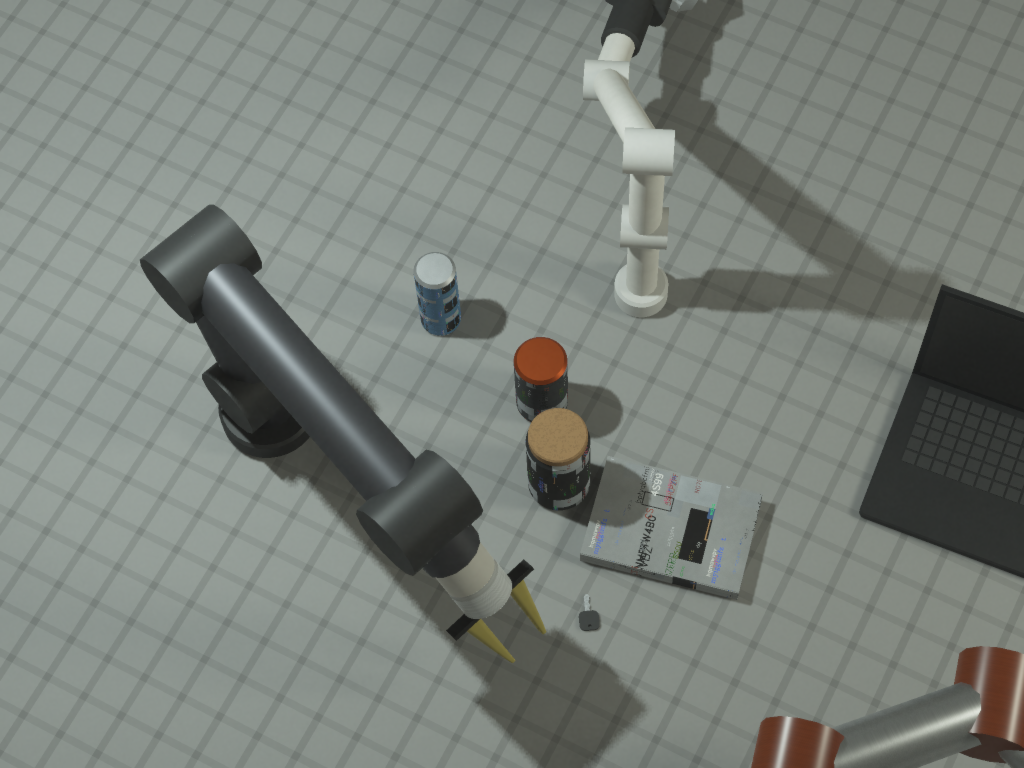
Prompt: Could you tell me how far apart the spot at pixel column 1007, row 406 and the spot at pixel column 235, row 482 really are?
Options: 0.98 m | 1.96 m | 0.48 m | 0.24 m
Response: 0.98 m

Prompt: camera to the key at column 588, row 617 distance pls
Options: 2.50 m | 15.64 m | 4.61 m | 8.49 m
Response: 2.50 m

Prompt: How far back from the lens is the book at column 671, row 527?
Options: 4.38 m | 1.46 m | 2.53 m
Response: 2.53 m

Prompt: From where this photo was taken, how far away is the spot at pixel column 895, row 501?
Options: 2.54 m | 1.61 m
Response: 2.54 m

Prompt: In terms of distance to the camera, which is greater: the spot at pixel column 273, row 318 or the spot at pixel column 240, row 111?
Options: the spot at pixel column 240, row 111 | the spot at pixel column 273, row 318
Response: the spot at pixel column 240, row 111

Prompt: What's the distance from my viewpoint to the can at column 437, row 293?
Options: 1.43 m | 2.57 m
Response: 2.57 m

Prompt: what depth is the spot at pixel column 539, row 493 at
Options: 1.66 m | 2.53 m | 1.09 m
Response: 2.53 m

Prompt: For this image, determine the depth of the spot at pixel column 235, row 482.
Options: 1.21 m | 2.60 m
Response: 2.60 m

